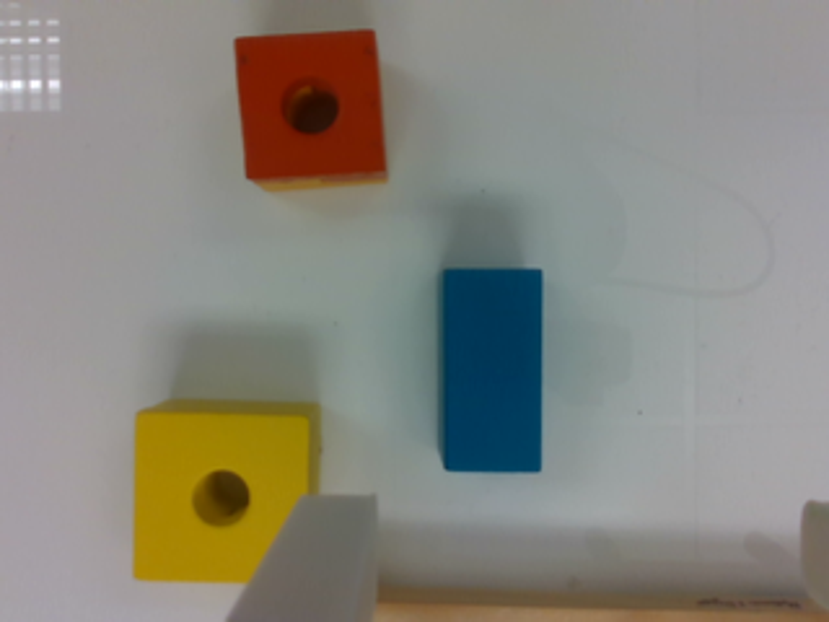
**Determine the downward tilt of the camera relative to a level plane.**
around 87°

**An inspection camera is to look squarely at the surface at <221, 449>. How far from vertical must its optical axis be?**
around 1°

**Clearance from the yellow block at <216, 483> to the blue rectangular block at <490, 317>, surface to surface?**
around 3.8 cm

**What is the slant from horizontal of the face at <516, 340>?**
around 1°

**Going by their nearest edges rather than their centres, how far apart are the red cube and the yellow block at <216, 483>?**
around 6.4 cm

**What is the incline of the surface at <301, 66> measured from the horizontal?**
around 2°

